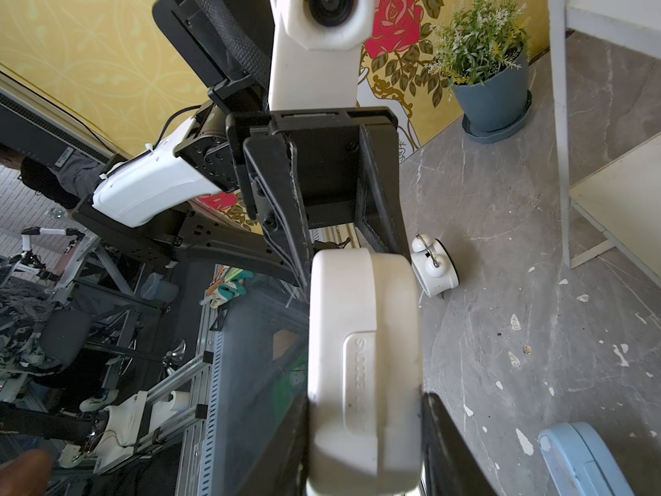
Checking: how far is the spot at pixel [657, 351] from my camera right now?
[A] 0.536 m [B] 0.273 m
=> [B] 0.273 m
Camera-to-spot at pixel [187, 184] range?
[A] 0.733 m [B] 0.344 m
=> [B] 0.344 m
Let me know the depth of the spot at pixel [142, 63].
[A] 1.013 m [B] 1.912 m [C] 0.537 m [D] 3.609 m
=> [C] 0.537 m
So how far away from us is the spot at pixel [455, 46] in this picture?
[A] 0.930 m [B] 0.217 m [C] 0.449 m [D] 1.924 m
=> [C] 0.449 m
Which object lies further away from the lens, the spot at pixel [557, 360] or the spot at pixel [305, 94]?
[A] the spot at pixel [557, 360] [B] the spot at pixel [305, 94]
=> [A] the spot at pixel [557, 360]
